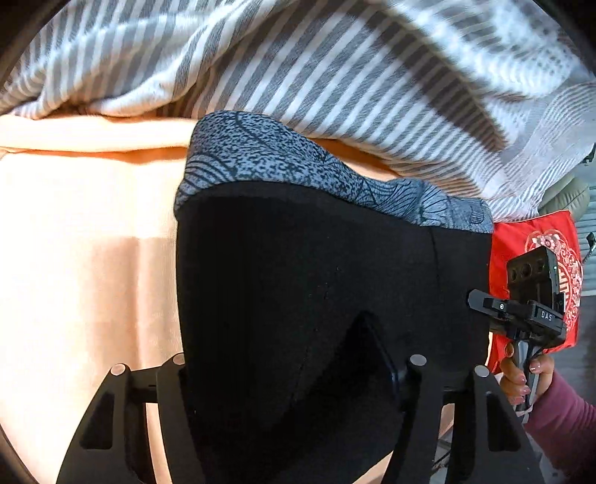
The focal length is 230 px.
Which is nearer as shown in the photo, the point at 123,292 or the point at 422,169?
the point at 123,292

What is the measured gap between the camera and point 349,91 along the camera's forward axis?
147 mm

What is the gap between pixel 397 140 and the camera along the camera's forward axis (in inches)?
7.51

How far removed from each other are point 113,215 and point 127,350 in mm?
111

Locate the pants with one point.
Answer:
[328,283]

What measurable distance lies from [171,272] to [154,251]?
2.4 centimetres

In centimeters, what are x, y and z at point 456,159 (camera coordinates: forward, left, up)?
(21.2, -19.7, 11.3)

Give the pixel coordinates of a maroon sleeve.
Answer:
(563, 424)

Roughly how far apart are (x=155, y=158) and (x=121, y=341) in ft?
0.528

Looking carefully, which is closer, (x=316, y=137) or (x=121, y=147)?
(x=121, y=147)

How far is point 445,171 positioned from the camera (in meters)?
0.237

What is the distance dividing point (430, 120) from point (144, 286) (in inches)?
11.68

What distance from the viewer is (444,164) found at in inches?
8.82

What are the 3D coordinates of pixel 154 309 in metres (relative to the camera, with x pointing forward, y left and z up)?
(0.158, 0.117, -0.048)

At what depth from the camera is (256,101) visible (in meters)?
0.155

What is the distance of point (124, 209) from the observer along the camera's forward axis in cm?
15.0

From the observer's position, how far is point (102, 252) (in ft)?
0.433

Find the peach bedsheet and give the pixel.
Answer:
[82, 261]

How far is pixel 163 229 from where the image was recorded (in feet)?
0.566

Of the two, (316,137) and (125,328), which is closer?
(125,328)
